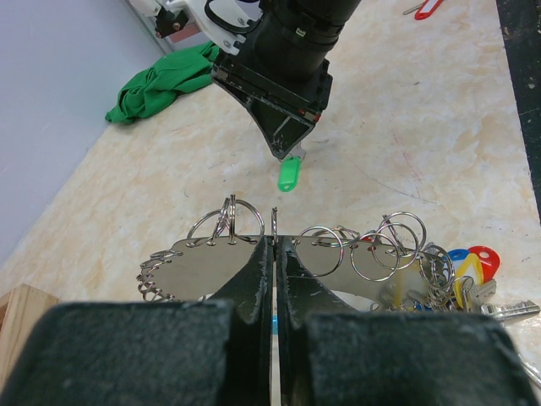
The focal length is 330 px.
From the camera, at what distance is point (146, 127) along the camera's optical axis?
61.5 cm

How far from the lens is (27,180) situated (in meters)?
0.574

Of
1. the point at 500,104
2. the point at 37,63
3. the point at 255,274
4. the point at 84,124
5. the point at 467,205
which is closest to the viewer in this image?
the point at 255,274

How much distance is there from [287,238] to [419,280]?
0.078 metres

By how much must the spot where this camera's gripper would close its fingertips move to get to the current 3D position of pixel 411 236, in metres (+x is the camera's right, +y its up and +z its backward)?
(0.108, -0.007, -0.114)

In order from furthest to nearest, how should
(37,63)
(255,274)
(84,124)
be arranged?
1. (84,124)
2. (37,63)
3. (255,274)

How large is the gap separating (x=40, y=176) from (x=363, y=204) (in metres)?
0.586

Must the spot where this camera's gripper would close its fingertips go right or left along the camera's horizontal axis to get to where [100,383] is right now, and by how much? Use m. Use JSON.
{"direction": "left", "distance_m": 0.017}

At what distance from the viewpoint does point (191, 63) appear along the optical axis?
0.614m

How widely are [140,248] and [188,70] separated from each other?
35.9 centimetres

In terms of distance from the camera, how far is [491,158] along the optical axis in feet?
0.895

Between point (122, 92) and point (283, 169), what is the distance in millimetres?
418

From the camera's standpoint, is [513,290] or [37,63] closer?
[513,290]

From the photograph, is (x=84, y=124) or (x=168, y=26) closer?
(x=168, y=26)

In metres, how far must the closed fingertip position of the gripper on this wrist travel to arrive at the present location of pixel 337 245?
0.031

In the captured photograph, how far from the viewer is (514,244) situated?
0.227 m

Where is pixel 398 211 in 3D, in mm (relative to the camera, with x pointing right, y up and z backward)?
(106, -6, -282)

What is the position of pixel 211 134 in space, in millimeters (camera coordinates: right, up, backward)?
(-94, 103, -494)

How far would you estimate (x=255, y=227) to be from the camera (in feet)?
1.122

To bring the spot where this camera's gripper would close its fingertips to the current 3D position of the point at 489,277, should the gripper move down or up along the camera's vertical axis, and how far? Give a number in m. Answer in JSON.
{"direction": "down", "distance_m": 0.031}

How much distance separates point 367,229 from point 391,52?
268mm

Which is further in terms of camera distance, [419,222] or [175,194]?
[175,194]

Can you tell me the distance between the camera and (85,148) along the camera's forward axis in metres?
0.668

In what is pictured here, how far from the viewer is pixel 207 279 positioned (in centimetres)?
16.6

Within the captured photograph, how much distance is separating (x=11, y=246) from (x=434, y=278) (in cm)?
64.8

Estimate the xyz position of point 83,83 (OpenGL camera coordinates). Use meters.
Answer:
(-0.391, 0.245, -0.668)

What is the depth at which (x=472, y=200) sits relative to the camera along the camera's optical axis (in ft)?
0.848
